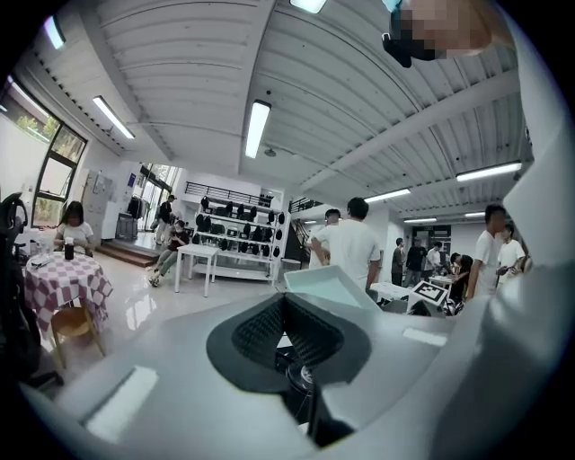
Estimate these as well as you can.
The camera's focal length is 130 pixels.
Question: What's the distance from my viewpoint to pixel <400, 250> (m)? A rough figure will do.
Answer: 2.52

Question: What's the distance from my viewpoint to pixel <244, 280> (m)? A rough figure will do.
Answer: 3.18

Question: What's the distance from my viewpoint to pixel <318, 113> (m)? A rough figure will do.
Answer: 1.46

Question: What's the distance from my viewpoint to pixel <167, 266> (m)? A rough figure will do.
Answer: 2.01

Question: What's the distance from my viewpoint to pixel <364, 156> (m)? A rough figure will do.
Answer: 1.90

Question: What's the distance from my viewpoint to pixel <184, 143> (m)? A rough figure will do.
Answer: 2.23

